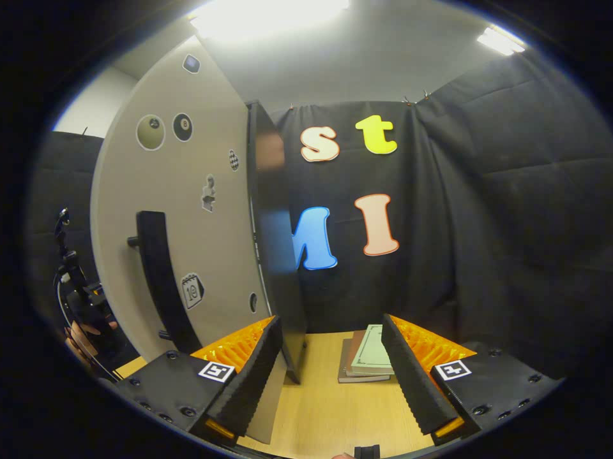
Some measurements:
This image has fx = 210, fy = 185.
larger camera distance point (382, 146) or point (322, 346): Point (382, 146).
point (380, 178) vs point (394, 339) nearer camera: Point (394, 339).
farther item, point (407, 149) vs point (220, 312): Point (407, 149).
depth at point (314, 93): 98.5 centimeters.
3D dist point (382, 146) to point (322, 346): 105.5 centimeters.
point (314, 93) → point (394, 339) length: 135.3 centimeters.
